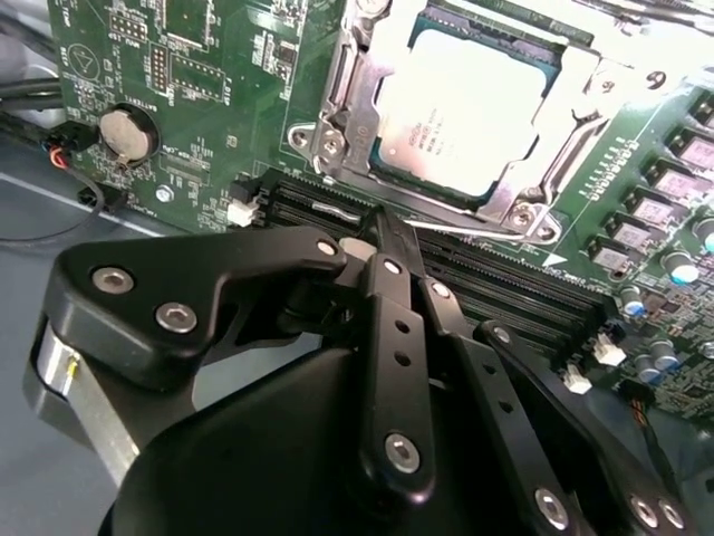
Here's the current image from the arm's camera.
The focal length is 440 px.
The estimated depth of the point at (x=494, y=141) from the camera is 13.6 cm.
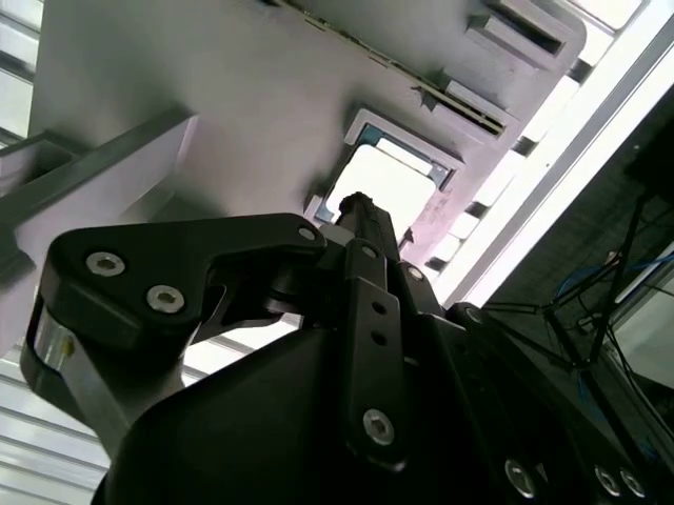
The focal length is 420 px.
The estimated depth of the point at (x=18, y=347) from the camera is 29.4 cm.
